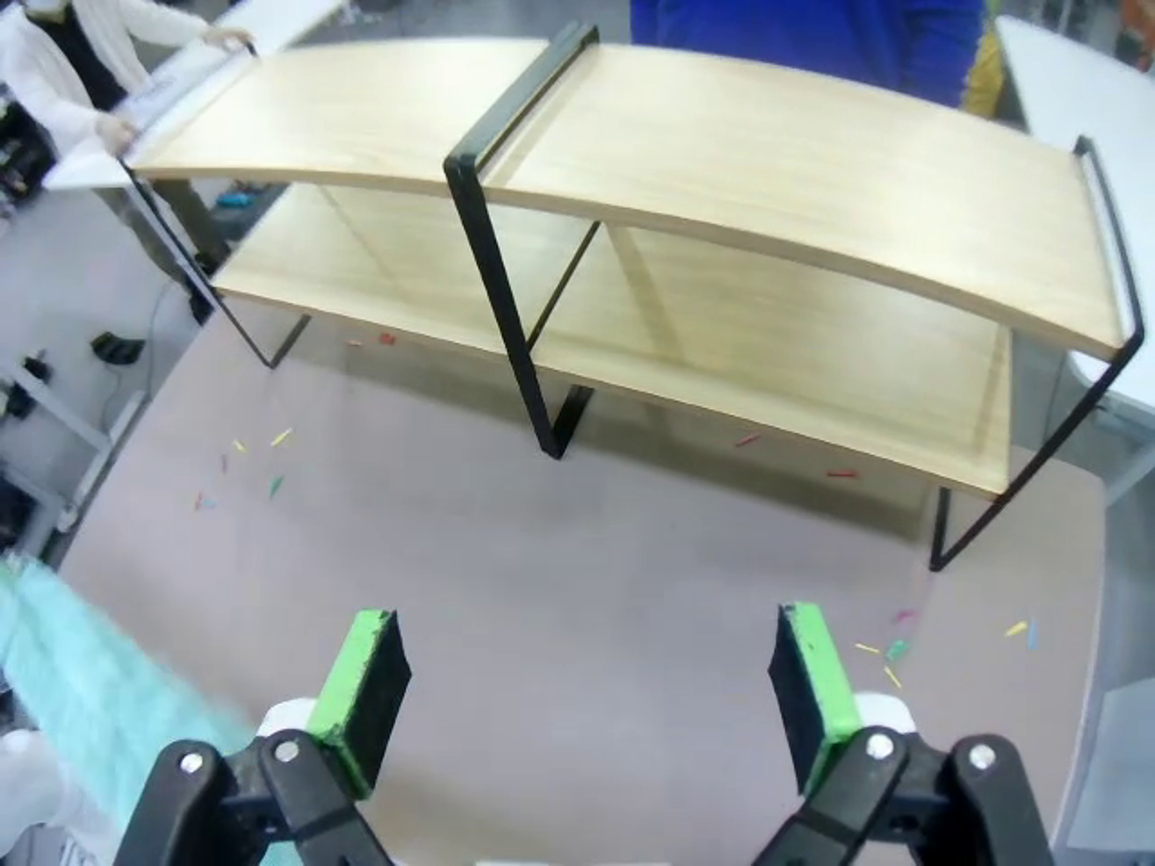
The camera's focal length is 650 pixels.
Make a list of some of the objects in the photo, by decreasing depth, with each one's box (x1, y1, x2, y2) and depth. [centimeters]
wooden shelf: [213, 184, 588, 355]; 61.1 cm
wooden shelf: [534, 227, 1011, 496]; 48.5 cm
wooden shelf: [134, 40, 1123, 359]; 32.1 cm

